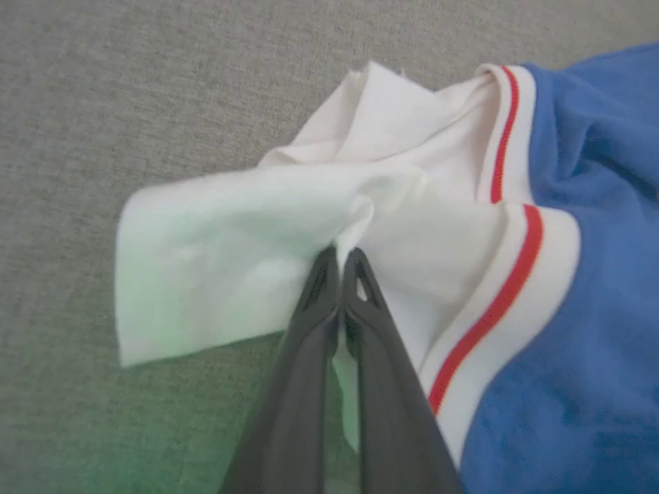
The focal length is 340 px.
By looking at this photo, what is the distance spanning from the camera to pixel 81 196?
8.7 centimetres

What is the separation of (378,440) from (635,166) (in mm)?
136

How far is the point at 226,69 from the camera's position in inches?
4.05

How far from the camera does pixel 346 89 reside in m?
0.11

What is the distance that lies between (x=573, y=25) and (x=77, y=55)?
8.14 inches

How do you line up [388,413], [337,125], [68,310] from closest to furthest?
[388,413]
[68,310]
[337,125]

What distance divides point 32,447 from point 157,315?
1.60 inches

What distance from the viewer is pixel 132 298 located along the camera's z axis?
0.08 m

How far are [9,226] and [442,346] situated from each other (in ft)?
0.40

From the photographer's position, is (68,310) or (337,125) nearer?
(68,310)

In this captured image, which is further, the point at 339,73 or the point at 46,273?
the point at 339,73

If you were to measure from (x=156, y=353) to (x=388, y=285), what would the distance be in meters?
0.07

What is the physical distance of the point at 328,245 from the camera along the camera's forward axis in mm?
97

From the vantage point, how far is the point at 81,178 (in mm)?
88

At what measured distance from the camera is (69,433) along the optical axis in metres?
0.08

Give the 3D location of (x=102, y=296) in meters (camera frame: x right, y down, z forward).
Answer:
(-0.057, 0.012, 0.084)

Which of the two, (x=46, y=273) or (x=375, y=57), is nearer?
(x=46, y=273)

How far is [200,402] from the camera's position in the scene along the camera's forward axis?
8.5cm

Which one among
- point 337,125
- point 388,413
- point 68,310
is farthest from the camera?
point 337,125

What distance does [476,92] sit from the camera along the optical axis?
4.45 inches

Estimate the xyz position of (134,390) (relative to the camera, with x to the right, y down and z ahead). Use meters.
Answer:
(-0.048, 0.035, 0.082)

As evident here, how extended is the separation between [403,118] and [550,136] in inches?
2.12

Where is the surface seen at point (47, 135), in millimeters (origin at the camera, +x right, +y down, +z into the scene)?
(-77, -31, 88)
